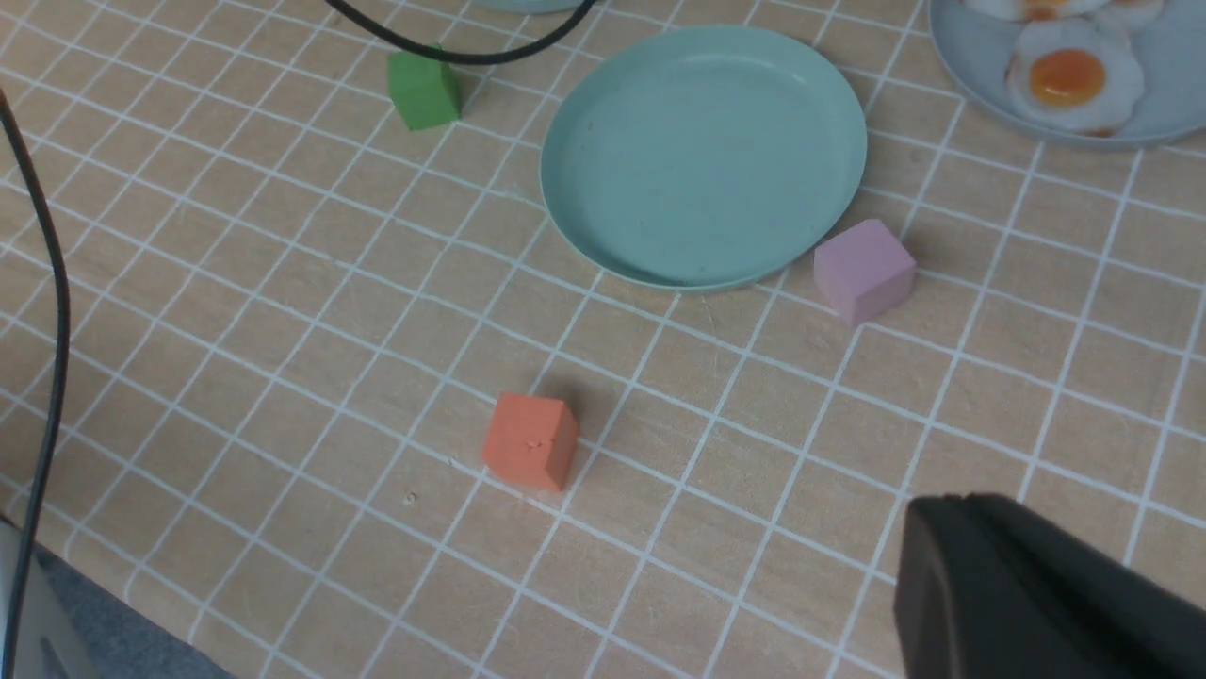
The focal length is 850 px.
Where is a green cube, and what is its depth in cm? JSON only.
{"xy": [425, 92], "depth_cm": 53.2}
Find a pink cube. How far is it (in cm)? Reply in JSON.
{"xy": [864, 267], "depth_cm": 42.0}
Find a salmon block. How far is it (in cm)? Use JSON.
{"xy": [529, 446], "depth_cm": 40.9}
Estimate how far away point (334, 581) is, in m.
0.43
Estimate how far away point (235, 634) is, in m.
0.43
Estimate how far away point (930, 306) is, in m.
0.44
